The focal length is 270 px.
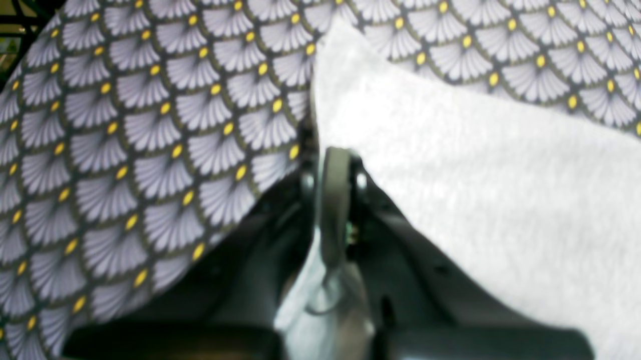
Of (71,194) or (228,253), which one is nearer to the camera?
(228,253)

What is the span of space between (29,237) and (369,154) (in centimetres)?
17.3

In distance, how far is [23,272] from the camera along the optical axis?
0.420ft

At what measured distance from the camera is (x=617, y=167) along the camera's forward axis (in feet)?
0.40

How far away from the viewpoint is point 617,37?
14.7cm

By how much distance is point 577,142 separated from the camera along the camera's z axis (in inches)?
4.90

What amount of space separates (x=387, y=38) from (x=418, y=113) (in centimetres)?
5.7

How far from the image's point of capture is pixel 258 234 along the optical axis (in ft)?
0.24

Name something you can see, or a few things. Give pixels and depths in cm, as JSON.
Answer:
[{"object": "shirt", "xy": [475, 175], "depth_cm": 12.1}]

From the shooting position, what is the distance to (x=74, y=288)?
123 millimetres

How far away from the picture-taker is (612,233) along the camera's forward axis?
0.11 meters

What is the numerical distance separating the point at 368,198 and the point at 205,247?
0.263 ft

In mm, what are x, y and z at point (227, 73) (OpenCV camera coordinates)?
(-56, -63, 156)

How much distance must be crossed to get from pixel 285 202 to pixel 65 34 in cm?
20.1

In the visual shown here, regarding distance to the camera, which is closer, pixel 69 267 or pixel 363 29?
pixel 69 267

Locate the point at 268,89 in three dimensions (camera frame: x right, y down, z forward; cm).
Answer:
(-3.1, -5.1, 15.0)

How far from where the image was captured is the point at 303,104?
0.14 m

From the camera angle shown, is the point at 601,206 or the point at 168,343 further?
the point at 601,206
